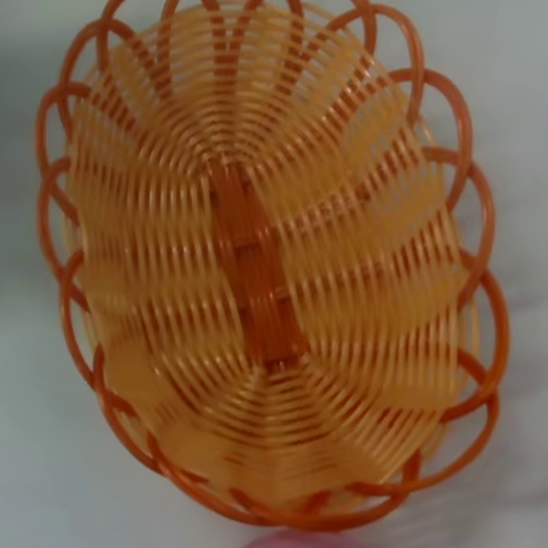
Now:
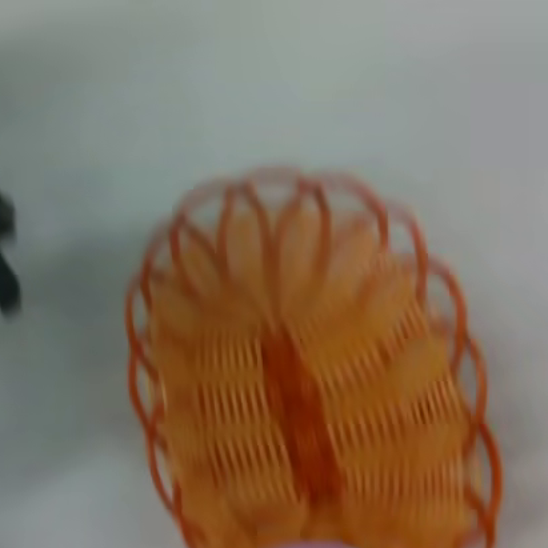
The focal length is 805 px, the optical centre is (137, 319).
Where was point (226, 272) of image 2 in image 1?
[168, 89]
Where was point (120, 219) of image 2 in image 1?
[36, 26]
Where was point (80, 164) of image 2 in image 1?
out of view
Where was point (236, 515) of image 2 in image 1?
[173, 387]
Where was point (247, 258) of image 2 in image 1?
[195, 71]
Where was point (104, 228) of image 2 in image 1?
[16, 38]
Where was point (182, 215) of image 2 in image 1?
[113, 8]
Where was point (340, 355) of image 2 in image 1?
[307, 194]
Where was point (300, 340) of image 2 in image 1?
[258, 177]
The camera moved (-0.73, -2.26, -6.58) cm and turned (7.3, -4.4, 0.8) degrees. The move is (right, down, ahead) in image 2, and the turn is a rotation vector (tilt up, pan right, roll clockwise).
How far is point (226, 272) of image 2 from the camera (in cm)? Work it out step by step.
Same point in image 1: (168, 89)
Lens distortion: small
Corrected for the turn = (168, 89) rotated by (-7.3, 4.4, -0.8) degrees = (226, 195)
Disparity in y = 195 - 272 = -77 px
Pixels from centre = 195 - 319 = -124 px
Depth = (focal length * move down - pixels from centre * move ahead) / disparity = (805 * (-2.26) - (-124) * (-6.58)) / (-77) = (-1819.3 - 815.92) / (-77) = -2635.22 / (-77) = 34.2 cm
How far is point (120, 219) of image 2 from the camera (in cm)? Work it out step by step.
Same point in image 1: (36, 26)
Lens distortion: small
Corrected for the turn = (36, 26) rotated by (-7.3, 4.4, -0.8) degrees = (98, 140)
Disparity in y = 140 - 219 = -79 px
Pixels from centre = 140 - 319 = -179 px
Depth = (focal length * move down - pixels from centre * move ahead) / disparity = (805 * (-2.26) - (-179) * (-6.58)) / (-79) = (-1819.3 - 1177.82) / (-79) = -2997.12 / (-79) = 37.9 cm
